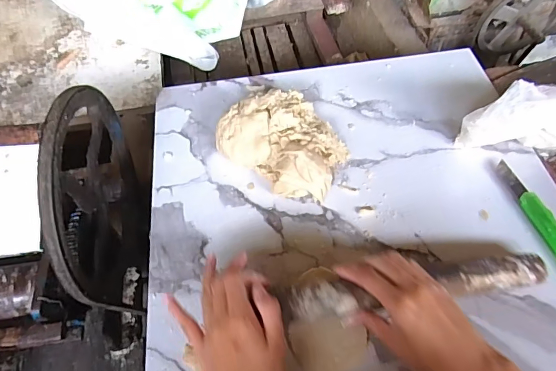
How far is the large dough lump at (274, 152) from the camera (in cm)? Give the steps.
Opposite edges: (228, 108), (332, 185)
Actual size ~ 16.4 cm
Size in the image = sqrt((332 - 228)**2 + (185 - 108)**2) = 129 px
Focal length ~ 410 px
Depth = focal length * actual size / size in the image = 410 * 16.4 / 129 = 52.1 cm
